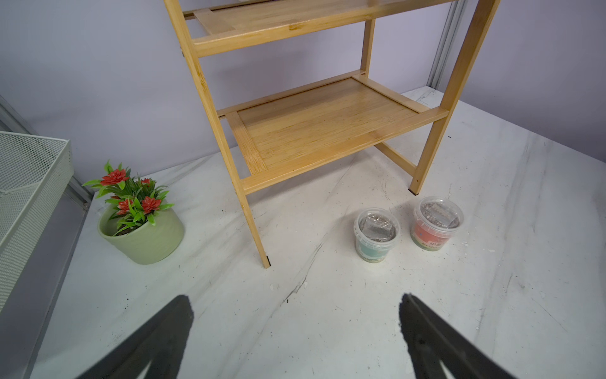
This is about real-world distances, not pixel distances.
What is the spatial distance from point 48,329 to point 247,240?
327 millimetres

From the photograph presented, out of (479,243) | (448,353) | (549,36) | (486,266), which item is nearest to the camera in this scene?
(448,353)

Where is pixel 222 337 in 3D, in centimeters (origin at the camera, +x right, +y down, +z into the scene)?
(-10.9, 20.3, 30.7)

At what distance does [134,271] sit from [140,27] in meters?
0.452

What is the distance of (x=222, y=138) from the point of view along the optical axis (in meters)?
0.200

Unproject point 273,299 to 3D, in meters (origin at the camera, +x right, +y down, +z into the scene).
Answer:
(-0.039, 0.166, 0.336)

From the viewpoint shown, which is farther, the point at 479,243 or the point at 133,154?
the point at 133,154

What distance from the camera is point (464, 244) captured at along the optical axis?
1.216ft

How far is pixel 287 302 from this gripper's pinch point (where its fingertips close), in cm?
26.4

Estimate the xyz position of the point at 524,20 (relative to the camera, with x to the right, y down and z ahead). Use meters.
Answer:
(0.584, -0.402, 0.549)

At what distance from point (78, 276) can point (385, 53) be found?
3.049ft

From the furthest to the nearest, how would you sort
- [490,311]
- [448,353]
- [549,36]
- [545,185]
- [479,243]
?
[549,36]
[545,185]
[479,243]
[490,311]
[448,353]

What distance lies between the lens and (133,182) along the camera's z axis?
13.73 inches

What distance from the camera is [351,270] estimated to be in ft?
1.173

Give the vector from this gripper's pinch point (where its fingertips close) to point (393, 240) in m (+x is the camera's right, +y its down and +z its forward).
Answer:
(0.139, 0.023, 0.216)

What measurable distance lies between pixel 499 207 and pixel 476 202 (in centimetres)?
3.7

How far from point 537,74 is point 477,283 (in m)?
0.603

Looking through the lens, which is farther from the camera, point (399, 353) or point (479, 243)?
point (479, 243)

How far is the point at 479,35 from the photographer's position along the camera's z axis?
263 millimetres

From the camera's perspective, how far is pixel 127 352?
0.202 feet

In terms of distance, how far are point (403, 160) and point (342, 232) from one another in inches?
8.02

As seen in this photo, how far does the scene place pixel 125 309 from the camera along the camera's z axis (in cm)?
34.6

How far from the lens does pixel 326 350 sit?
0.938 feet

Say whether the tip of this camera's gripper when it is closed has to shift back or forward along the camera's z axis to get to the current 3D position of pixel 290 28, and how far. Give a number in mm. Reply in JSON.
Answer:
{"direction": "forward", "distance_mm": 76}

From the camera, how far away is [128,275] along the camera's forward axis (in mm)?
384

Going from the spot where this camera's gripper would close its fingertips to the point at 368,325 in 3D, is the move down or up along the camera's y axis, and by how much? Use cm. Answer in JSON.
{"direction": "down", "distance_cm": 13.3}

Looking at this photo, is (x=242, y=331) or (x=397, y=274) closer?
(x=242, y=331)
